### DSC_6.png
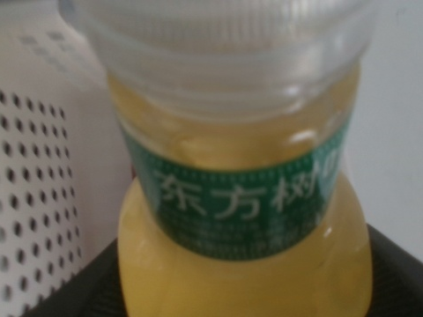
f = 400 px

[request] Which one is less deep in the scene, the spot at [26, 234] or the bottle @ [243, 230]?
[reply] bottle @ [243, 230]
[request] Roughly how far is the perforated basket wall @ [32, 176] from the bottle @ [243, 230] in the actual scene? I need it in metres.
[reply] 0.15
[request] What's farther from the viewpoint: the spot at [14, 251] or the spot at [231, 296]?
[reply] spot at [14, 251]
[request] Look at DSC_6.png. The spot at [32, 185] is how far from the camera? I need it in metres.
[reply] 0.26
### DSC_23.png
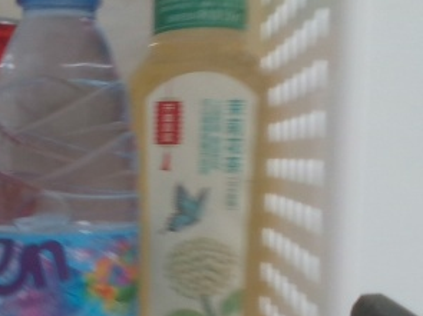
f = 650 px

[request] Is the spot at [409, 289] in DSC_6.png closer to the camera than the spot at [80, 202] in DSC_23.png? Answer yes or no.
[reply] yes
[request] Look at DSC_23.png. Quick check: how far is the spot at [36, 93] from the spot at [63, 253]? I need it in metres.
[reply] 0.06
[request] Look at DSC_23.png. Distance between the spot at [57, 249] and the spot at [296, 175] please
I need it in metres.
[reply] 0.09
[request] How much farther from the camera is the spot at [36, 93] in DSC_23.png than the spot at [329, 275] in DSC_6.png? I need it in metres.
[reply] 0.11
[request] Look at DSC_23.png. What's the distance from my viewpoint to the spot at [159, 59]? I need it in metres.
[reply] 0.25
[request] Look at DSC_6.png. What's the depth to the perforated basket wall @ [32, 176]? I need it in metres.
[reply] 0.26
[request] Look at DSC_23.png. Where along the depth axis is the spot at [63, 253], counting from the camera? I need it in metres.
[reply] 0.23
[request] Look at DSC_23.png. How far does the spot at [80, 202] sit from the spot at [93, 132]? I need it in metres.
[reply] 0.03
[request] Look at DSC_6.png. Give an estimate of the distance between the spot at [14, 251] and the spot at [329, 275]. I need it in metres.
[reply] 0.18
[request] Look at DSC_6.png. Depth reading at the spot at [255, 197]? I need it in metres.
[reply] 0.21
